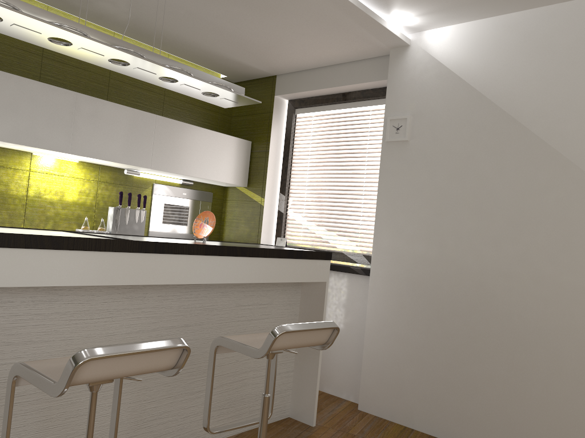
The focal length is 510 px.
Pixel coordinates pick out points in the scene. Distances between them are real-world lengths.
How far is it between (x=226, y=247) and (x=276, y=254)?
0.39 m

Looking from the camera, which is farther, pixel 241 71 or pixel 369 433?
pixel 241 71

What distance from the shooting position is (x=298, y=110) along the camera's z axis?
15.4ft

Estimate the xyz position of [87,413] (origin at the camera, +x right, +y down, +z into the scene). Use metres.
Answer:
(-0.94, 0.89, 2.31)

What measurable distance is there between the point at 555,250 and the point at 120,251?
238 cm

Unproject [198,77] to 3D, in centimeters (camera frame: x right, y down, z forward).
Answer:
(-52, -78, 278)

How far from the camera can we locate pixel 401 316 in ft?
11.6

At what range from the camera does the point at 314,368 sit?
3301mm

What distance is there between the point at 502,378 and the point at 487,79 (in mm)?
1878

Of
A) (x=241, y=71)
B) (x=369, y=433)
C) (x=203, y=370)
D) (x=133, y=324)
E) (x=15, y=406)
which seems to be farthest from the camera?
(x=241, y=71)

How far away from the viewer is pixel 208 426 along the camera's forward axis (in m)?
2.28

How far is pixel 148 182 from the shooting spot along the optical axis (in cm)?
434

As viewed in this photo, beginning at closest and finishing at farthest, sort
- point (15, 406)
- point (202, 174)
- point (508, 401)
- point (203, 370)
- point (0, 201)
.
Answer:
1. point (15, 406)
2. point (203, 370)
3. point (508, 401)
4. point (0, 201)
5. point (202, 174)

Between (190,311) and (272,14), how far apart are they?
2.00 meters

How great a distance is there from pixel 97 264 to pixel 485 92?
2.57 metres

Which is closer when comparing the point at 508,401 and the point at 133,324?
the point at 133,324

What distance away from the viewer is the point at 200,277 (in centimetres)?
250

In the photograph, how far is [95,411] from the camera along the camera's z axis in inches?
65.5

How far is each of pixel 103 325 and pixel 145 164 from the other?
185 centimetres

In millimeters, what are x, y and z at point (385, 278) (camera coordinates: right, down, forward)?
(669, 427, 3627)

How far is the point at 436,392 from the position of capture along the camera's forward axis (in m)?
3.32

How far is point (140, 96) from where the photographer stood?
13.9 feet

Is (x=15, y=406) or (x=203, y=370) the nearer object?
(x=15, y=406)
